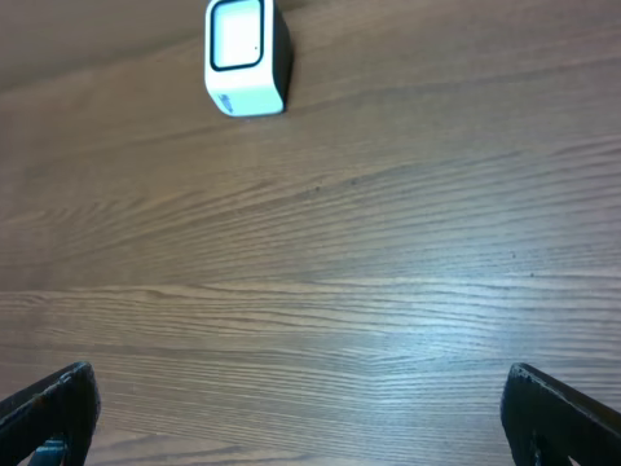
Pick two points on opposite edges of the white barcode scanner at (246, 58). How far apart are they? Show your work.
Physical size ≈ 10.3 cm
Edges: (206, 58), (291, 58)
Size in the image = 291 - 206 = 85 px
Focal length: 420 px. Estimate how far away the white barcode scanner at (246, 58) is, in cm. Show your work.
Distance from the camera = focal length * physical size / size in the image = 420 * 10.3 / 85 = 50.9 cm
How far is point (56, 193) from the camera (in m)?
0.63
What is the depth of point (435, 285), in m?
0.39
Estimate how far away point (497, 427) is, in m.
0.34
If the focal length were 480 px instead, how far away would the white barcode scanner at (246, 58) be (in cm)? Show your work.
Distance from the camera = focal length * physical size / size in the image = 480 * 10.3 / 85 = 58.2 cm
